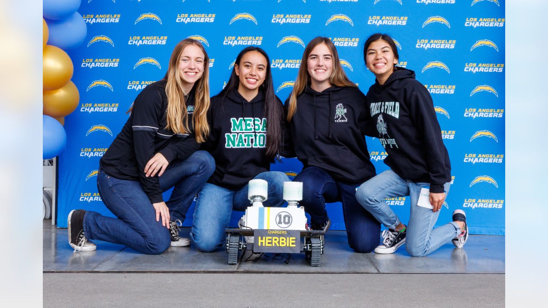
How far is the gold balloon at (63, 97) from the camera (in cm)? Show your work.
Edge pixels: (69, 81), (69, 114)
Actual size ≈ 22.2 cm
Size in the image = 114 - 81 = 33 px
Focal length ≈ 440 px
Depth = focal length * actual size / size in the image = 440 * 22.2 / 33 = 296.0 cm
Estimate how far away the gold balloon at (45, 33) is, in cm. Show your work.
Edge pixels: (43, 18), (44, 48)
Actual size ≈ 18.2 cm
Size in the image = sqrt((44 - 43)^2 + (48 - 18)^2) = 30 px
Depth = focal length * actual size / size in the image = 440 * 18.2 / 30 = 266.9 cm
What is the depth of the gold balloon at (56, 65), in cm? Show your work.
Edge pixels: (53, 45), (53, 90)
Actual size ≈ 28.2 cm
Size in the image = 90 - 45 = 45 px
Depth = focal length * actual size / size in the image = 440 * 28.2 / 45 = 275.7 cm
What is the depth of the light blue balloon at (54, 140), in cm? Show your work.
Edge pixels: (48, 116), (48, 159)
Actual size ≈ 27.8 cm
Size in the image = 159 - 116 = 43 px
Depth = focal length * actual size / size in the image = 440 * 27.8 / 43 = 284.5 cm
